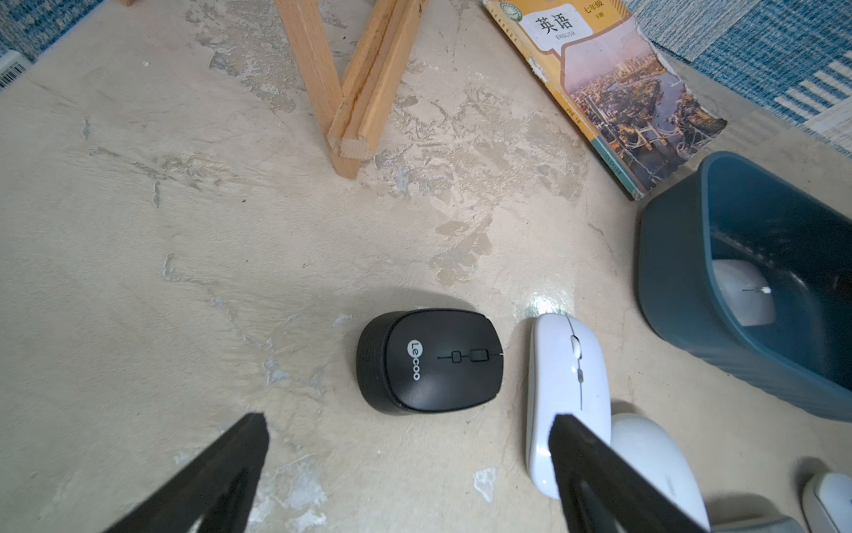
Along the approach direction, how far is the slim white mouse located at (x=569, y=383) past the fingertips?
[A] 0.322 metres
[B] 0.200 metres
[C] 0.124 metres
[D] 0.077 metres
[D]
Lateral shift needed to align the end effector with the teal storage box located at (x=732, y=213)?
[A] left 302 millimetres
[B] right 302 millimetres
[B]
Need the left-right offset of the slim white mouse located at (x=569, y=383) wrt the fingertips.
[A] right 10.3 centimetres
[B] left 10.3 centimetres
[A]
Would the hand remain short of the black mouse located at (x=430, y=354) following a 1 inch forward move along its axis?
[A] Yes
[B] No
[A]
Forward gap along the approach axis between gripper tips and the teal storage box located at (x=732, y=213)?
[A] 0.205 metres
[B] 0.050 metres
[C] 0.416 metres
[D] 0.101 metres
[A]
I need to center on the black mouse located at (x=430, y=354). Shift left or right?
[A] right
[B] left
[A]
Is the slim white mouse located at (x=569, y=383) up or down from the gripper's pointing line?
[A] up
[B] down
[B]
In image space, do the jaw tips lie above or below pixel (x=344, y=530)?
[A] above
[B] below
[A]
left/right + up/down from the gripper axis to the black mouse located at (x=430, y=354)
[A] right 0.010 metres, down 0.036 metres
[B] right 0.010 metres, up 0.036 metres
[A]
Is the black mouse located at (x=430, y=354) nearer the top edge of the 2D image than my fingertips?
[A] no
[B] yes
[B]
